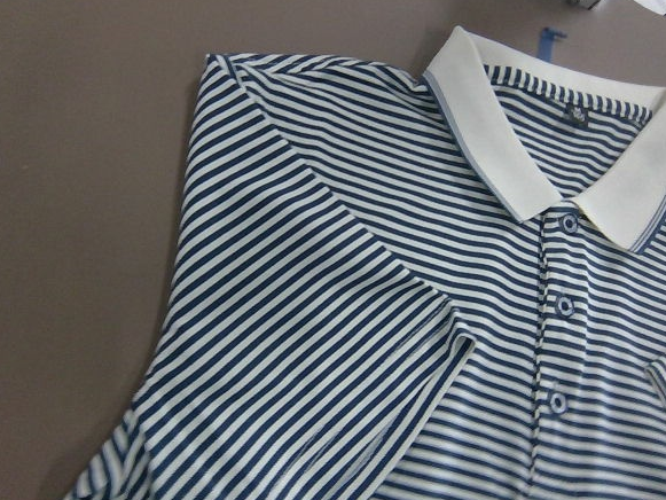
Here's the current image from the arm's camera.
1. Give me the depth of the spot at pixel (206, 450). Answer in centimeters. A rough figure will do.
22 cm
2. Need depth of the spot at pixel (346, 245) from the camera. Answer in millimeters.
256 mm
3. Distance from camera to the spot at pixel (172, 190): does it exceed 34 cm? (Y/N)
N
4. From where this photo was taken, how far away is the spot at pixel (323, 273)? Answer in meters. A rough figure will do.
0.25 m
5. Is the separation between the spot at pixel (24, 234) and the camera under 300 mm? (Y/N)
Y
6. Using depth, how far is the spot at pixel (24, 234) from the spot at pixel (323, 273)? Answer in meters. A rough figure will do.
0.13 m
